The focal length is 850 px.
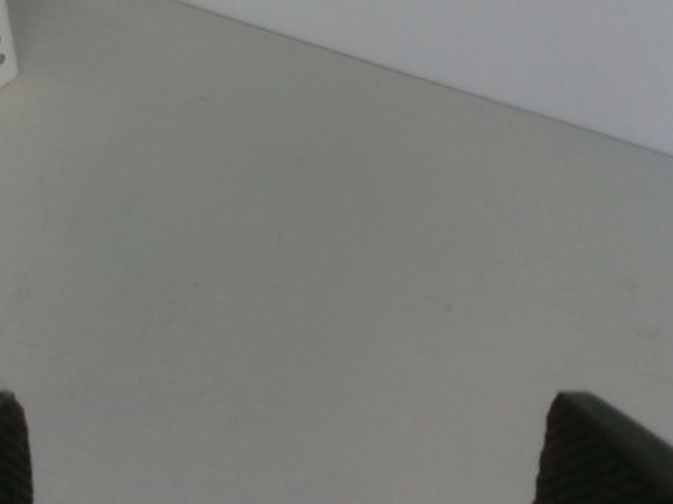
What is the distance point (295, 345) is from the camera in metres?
0.451

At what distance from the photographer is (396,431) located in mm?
411

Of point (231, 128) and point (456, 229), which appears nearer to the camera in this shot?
point (456, 229)

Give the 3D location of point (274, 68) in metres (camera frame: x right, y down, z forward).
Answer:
(-0.050, -0.149, 0.684)

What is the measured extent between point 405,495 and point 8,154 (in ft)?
1.235

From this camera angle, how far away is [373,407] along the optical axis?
422mm

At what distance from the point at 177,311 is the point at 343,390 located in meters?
0.107

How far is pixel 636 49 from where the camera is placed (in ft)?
1.906

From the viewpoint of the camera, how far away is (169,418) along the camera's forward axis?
412mm

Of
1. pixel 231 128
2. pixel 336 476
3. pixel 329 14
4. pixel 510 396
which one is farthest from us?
pixel 329 14

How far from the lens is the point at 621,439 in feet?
0.344

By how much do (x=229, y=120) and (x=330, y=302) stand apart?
20.7 centimetres

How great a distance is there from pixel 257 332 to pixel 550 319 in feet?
0.509

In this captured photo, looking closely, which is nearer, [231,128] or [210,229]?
[210,229]

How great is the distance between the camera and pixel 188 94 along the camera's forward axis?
2.139 ft

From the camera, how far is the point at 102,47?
2.337 feet

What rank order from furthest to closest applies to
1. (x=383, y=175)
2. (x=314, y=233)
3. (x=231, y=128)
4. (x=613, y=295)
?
(x=231, y=128) > (x=383, y=175) > (x=314, y=233) > (x=613, y=295)

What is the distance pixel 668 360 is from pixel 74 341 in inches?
12.05

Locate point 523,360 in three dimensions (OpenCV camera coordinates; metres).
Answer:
(0.094, 0.055, 0.448)

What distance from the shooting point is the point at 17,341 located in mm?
448

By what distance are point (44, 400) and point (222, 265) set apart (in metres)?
0.132

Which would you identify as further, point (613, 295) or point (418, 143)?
point (418, 143)

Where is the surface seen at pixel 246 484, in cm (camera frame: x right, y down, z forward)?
(-4.1, 10.5, 38.6)
